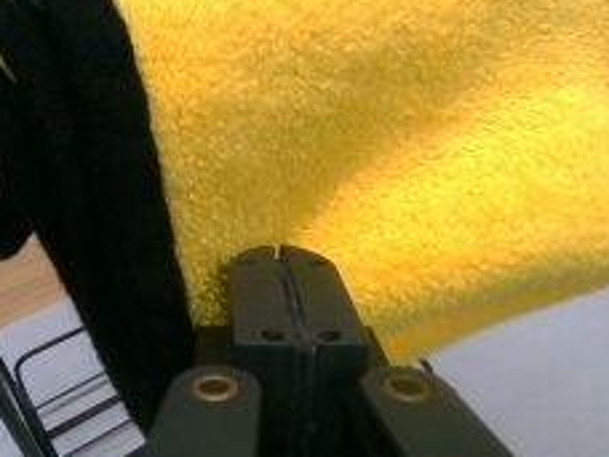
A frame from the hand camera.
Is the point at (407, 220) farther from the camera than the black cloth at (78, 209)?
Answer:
Yes.
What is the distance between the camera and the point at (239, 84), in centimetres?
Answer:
9 centimetres.
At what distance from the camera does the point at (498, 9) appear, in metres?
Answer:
0.13 metres.
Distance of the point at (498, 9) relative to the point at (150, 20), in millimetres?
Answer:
77 millimetres.
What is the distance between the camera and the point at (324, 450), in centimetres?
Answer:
8 centimetres.
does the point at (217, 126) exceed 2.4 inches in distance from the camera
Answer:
Yes.
